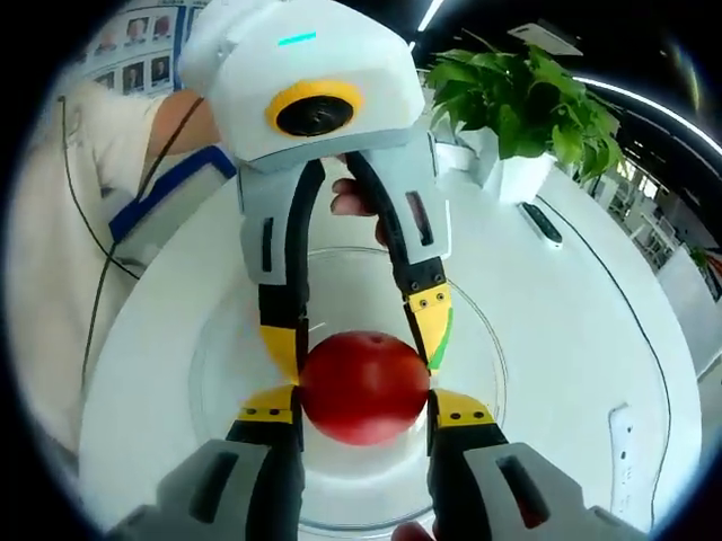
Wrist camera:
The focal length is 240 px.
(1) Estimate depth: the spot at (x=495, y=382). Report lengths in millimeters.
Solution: 164 mm
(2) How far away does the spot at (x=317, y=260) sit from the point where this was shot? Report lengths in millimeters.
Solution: 241 mm
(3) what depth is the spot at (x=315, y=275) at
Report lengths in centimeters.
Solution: 22.7 cm
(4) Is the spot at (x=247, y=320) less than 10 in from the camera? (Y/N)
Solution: Y
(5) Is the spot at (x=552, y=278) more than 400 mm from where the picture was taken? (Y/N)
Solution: N
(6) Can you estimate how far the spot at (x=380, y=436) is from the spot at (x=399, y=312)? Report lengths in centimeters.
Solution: 12.5 cm
